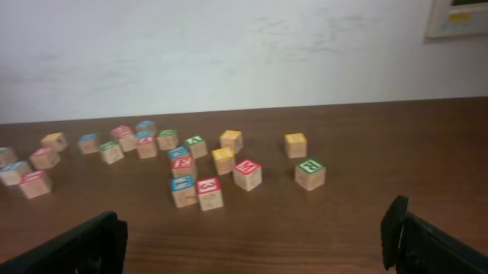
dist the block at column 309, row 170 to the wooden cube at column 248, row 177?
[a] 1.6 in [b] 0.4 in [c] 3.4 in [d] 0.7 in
c
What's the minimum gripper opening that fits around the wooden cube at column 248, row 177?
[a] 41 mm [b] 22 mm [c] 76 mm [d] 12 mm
a
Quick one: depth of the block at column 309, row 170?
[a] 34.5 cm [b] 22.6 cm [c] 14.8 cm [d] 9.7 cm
a
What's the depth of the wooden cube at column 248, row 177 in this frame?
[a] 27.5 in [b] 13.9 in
b
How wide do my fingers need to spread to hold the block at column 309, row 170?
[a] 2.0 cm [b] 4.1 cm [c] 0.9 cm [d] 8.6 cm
b
